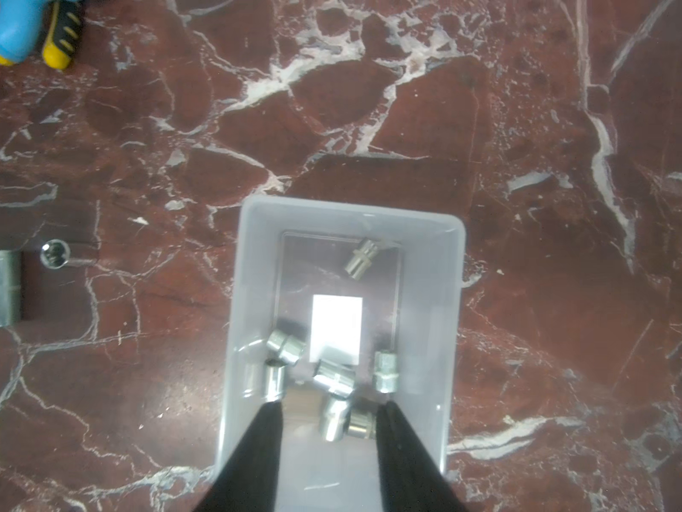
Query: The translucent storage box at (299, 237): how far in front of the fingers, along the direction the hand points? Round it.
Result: about 13cm
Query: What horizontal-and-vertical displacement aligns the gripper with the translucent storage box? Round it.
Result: 2cm to the left, 0cm up
